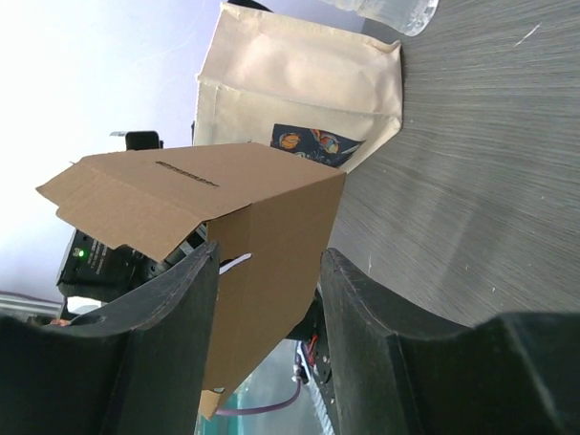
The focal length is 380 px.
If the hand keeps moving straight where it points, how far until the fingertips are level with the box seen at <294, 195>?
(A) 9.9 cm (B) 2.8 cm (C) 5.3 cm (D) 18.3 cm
C

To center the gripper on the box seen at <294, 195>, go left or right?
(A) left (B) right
B

